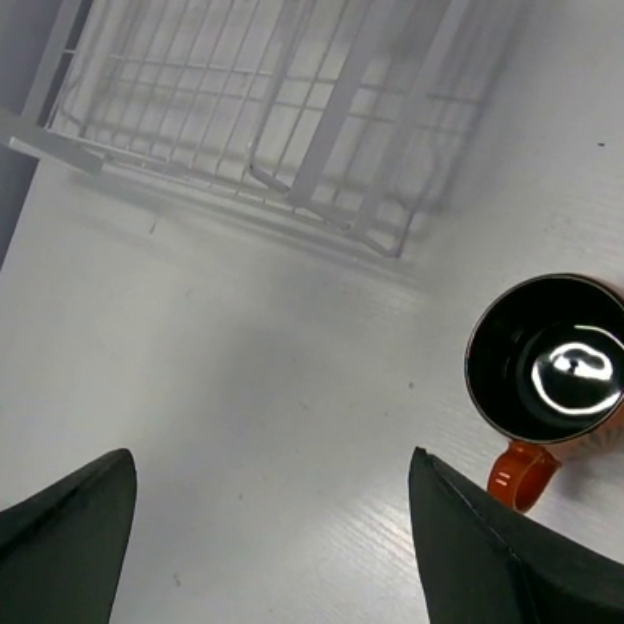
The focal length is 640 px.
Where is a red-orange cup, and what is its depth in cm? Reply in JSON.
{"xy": [566, 351], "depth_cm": 30.0}
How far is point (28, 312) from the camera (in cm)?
63.0
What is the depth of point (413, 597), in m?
0.349
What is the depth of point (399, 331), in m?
0.378
